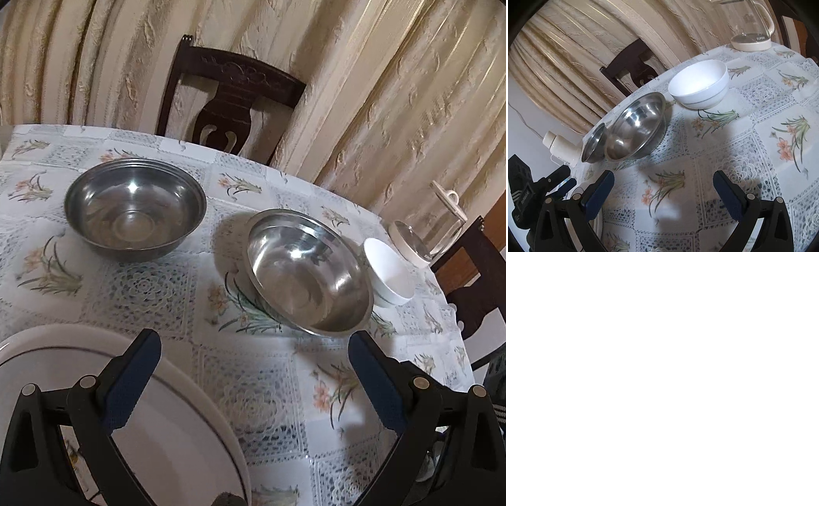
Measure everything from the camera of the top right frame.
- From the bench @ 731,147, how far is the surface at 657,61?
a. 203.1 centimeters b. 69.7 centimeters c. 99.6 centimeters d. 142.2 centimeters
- b
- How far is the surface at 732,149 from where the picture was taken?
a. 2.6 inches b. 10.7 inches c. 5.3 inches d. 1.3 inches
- c
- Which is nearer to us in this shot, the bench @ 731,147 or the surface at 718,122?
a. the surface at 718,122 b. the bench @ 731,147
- b
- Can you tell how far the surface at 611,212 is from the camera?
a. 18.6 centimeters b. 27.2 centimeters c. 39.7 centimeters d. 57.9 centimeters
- a
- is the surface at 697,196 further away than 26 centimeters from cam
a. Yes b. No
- b
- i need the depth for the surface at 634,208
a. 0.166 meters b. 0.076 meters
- a
